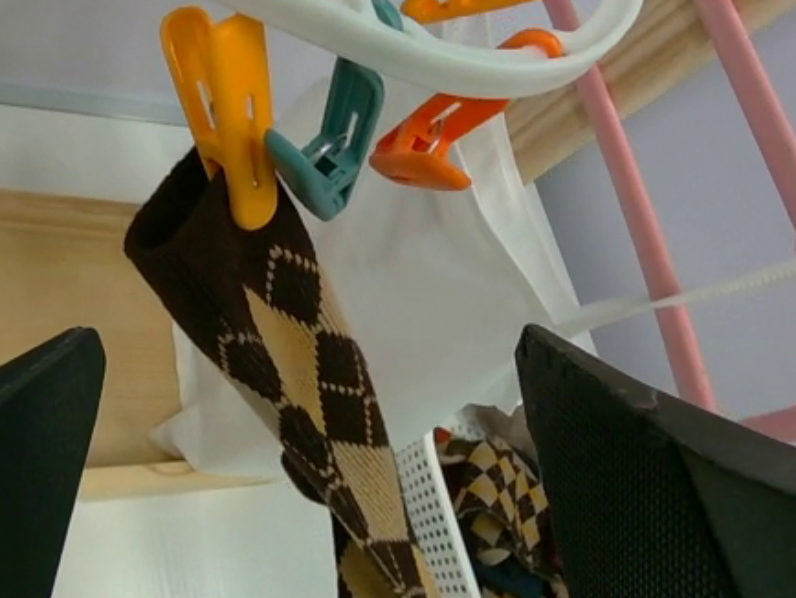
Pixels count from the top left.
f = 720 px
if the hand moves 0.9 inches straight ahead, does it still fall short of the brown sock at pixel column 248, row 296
Yes.
